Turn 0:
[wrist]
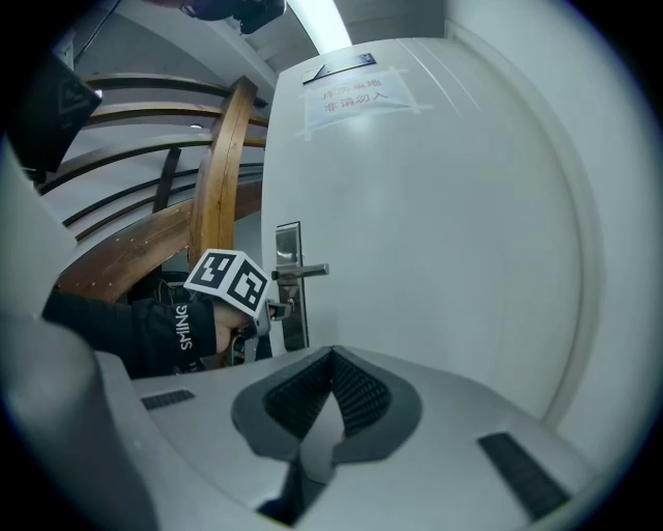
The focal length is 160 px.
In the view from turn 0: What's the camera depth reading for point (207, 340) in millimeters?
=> Roughly 147mm.
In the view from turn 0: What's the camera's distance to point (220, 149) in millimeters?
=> Roughly 521mm.
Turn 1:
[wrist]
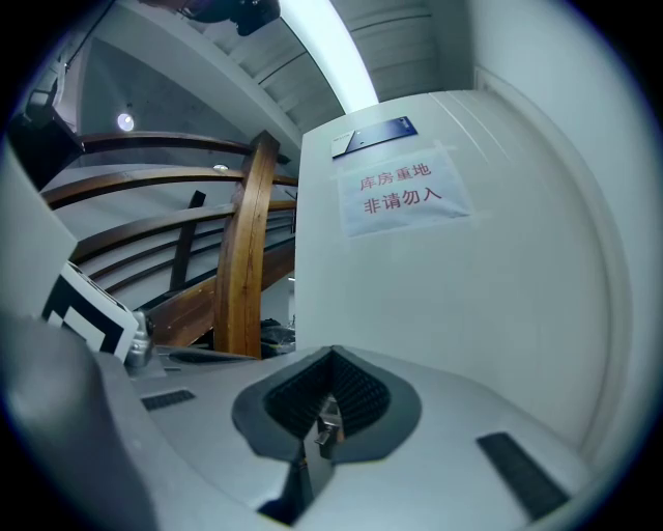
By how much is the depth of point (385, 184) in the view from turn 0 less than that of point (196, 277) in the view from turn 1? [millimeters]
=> 1100mm.
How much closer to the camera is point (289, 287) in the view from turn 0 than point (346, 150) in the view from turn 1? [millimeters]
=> 74mm.
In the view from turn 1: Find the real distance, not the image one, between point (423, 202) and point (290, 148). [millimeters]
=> Roughly 1064mm.
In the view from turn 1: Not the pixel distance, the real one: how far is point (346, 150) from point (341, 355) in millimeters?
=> Roughly 551mm.
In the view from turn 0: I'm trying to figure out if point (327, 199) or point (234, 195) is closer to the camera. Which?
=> Point (327, 199).
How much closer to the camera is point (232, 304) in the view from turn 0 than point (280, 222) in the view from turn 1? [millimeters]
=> 2713mm.
